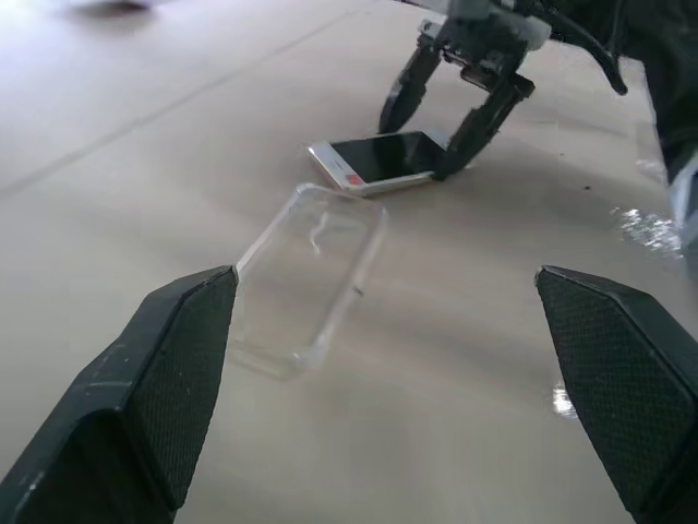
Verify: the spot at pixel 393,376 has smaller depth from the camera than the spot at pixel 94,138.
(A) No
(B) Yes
(B) Yes
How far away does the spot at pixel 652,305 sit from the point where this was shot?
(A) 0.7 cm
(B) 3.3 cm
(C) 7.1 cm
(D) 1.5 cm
(C) 7.1 cm
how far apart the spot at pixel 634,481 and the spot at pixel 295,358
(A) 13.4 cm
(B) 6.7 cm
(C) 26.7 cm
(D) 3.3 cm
(A) 13.4 cm
